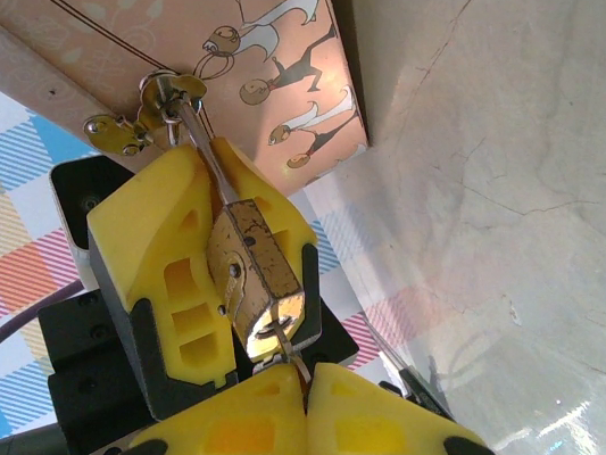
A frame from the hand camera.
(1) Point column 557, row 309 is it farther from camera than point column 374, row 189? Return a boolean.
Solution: false
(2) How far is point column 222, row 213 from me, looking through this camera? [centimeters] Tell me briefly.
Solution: 10.2 cm from the camera.
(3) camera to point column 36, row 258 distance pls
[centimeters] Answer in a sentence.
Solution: I'd say 71.0 cm.
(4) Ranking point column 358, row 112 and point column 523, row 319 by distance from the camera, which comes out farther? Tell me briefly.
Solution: point column 358, row 112
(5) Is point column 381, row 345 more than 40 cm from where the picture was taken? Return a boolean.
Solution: true
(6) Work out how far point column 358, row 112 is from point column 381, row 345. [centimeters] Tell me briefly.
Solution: roughly 54.3 cm
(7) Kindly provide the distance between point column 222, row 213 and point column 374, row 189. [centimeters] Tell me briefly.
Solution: Around 17.7 cm.
